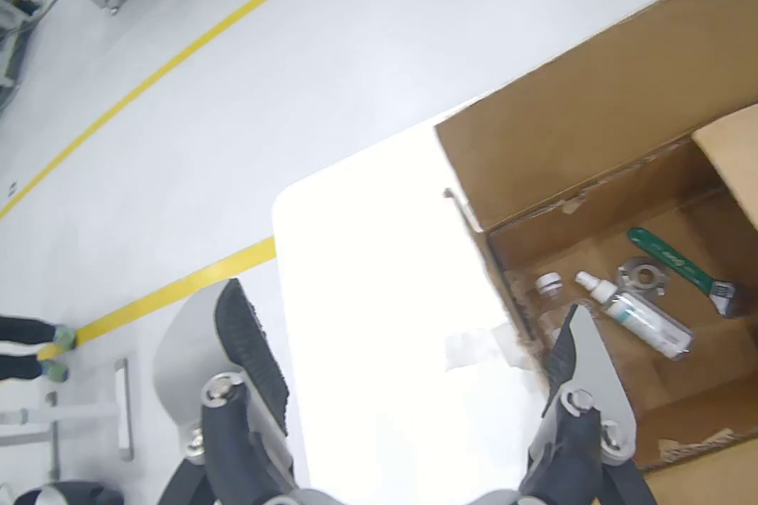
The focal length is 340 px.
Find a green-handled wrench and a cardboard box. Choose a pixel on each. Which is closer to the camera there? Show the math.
Green-handled wrench: pixel (722, 292), depth ~ 37.5 cm
Cardboard box: pixel (684, 123), depth ~ 27.0 cm
Compare the depths: 27.0 < 37.5
Closer to the camera: cardboard box
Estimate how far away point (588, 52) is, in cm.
21.6
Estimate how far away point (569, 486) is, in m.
0.070
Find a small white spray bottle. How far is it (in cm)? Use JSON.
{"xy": [668, 336], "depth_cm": 36.3}
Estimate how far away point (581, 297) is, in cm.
42.8
